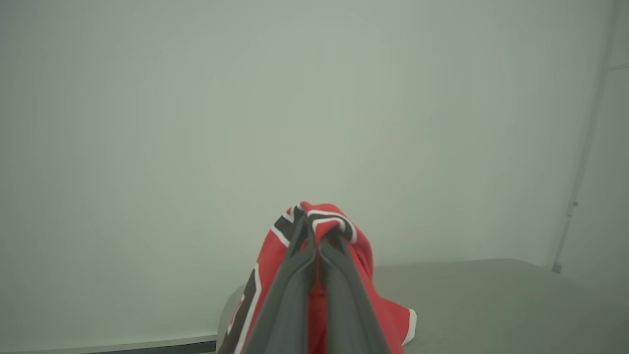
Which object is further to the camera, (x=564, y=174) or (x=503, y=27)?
(x=564, y=174)

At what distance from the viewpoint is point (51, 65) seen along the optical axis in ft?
1.750

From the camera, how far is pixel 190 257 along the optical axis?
28.55 inches

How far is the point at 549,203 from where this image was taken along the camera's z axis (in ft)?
3.888

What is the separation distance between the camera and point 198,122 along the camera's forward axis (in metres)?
0.652

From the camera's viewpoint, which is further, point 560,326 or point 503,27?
point 503,27

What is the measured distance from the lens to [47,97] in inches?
21.43

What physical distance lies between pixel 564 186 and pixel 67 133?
77.40 inches

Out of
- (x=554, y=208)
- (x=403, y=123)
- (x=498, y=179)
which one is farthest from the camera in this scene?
(x=554, y=208)

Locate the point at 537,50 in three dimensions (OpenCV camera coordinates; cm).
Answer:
(91.3, -57.5, 91.6)

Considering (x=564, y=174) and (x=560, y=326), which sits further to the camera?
(x=564, y=174)

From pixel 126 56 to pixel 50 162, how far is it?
0.321 m

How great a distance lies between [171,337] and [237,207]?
1.573 ft

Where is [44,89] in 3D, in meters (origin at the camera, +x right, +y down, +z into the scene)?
(-0.630, -0.247, 0.539)

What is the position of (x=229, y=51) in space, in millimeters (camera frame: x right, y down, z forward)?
(-218, -376, 636)

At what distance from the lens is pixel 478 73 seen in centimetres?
85.0

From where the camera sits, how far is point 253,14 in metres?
0.632

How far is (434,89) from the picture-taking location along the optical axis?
0.814 m

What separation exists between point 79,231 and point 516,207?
1.655 m

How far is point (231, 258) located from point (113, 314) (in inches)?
14.75

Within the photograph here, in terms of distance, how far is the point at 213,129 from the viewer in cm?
66.6

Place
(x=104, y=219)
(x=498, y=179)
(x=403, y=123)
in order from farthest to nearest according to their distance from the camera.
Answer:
(x=498, y=179) > (x=403, y=123) > (x=104, y=219)

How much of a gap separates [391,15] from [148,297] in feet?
3.680
